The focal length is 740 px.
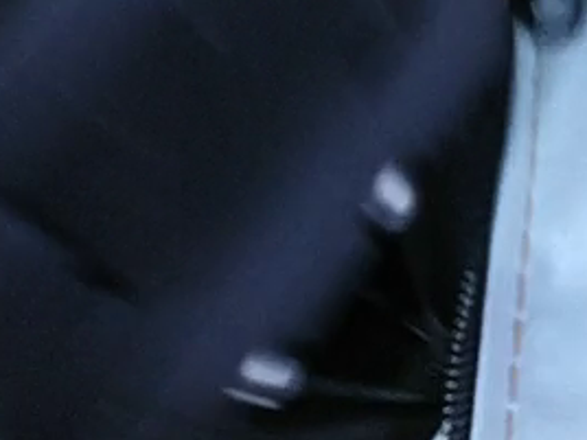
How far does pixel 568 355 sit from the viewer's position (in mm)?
92

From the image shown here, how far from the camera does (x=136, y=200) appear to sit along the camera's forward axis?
0.057m

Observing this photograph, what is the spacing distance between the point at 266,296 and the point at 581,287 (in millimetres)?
51

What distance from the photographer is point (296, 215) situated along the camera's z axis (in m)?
0.064

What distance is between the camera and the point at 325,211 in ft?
0.216

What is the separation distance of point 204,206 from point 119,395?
1.7 cm

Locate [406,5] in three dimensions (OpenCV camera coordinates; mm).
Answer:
(11, -22, 72)

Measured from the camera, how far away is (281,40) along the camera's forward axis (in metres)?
0.064

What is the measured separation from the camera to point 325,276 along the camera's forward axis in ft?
0.219

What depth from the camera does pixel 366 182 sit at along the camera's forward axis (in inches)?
2.71

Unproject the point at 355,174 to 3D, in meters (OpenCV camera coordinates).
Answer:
(0.006, -0.004, 0.068)

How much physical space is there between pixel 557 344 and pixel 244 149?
5.4 centimetres

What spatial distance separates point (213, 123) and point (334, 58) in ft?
0.046

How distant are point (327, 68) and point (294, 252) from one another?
1.7cm

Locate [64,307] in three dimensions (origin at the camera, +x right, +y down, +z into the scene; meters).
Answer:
(-0.017, 0.007, 0.055)

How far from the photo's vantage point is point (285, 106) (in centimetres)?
6.4

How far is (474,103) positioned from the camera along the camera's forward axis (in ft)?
0.264

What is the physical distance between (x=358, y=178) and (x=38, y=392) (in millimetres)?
34
